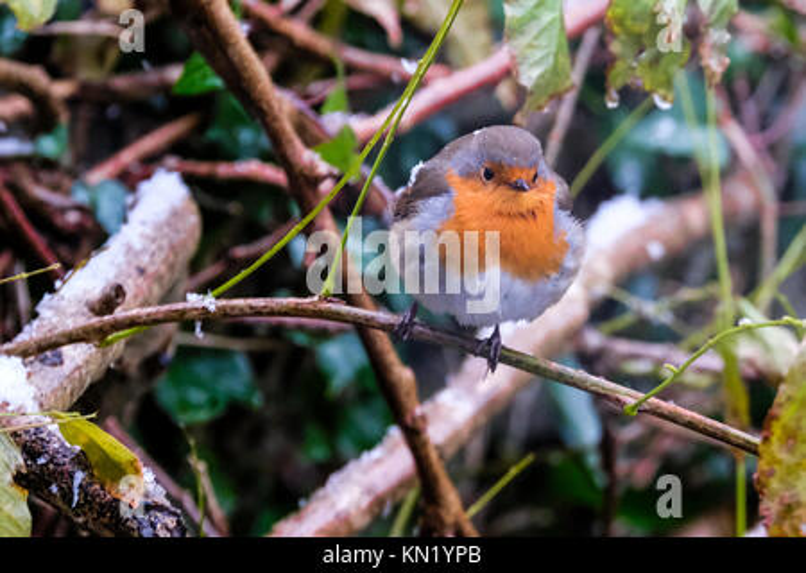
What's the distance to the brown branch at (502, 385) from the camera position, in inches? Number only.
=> 28.2
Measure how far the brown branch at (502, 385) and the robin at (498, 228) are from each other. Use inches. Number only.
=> 8.6
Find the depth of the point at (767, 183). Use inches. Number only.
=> 36.4
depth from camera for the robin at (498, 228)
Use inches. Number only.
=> 20.1
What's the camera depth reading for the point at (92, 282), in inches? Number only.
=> 20.7
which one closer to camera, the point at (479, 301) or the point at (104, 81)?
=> point at (479, 301)
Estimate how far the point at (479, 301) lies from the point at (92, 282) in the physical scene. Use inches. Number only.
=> 6.3
